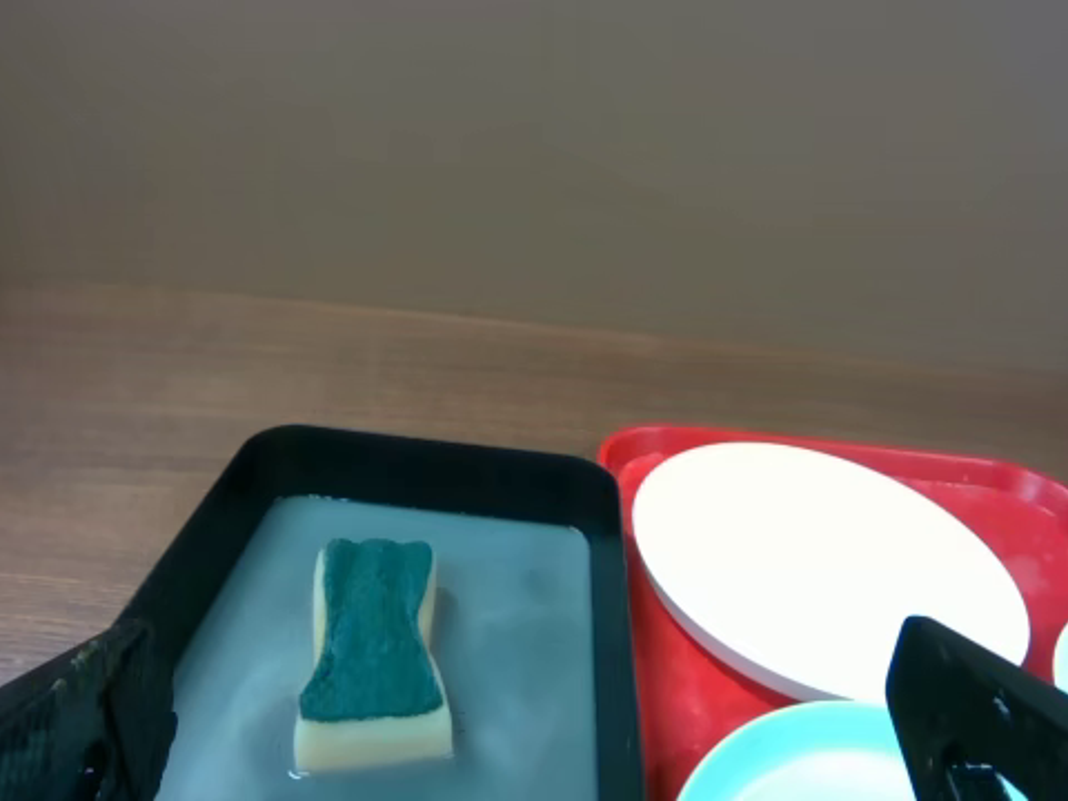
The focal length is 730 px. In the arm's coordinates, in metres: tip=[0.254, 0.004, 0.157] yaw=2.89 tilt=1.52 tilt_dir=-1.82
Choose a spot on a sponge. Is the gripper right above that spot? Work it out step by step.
Sponge: at (370, 659)
Spot straight below the gripper: below the picture
Gap right in the picture ≈ -0.043 m
Gap up in the picture ≈ 0.117 m
Picture right, in the arm's axes = (cos(yaw), sin(yaw)) = (cos(2.89), sin(2.89)) = (-0.969, 0.249)
Picture up, in the arm's axes = (-sin(yaw), cos(yaw)) = (-0.249, -0.969)
Move = gap right × picture right + gap up × picture up = -0.043 × (-0.969, 0.249) + 0.117 × (-0.249, -0.969) = (0.013, -0.124) m
Target = tip + move = (0.254, 0.004) + (0.013, -0.124) = (0.267, -0.120) m
Distance to move = √(0.013² + (-0.124)²) = 0.125 m
Lined up (within 0.02 m)? 0.125 ≥ 0.02, so no
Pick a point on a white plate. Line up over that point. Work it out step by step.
White plate: at (819, 557)
Spot straight below the gripper: below the picture
Gap right in the picture ≈ 0.170 m
Gap up in the picture ≈ 0.224 m
Picture right, in the arm's axes = (cos(yaw), sin(yaw)) = (cos(2.89), sin(2.89)) = (-0.969, 0.249)
Picture up, in the arm's axes = (-sin(yaw), cos(yaw)) = (-0.249, -0.969)
Move = gap right × picture right + gap up × picture up = 0.170 × (-0.969, 0.249) + 0.224 × (-0.249, -0.969) = (-0.221, -0.175) m
Target = tip + move = (0.254, 0.004) + (-0.221, -0.175) = (0.033, -0.171) m
Distance to move = √((-0.221)² + (-0.175)²) = 0.282 m
Lined up before moving (within 0.02 m)? 0.282 ≥ 0.02, so no
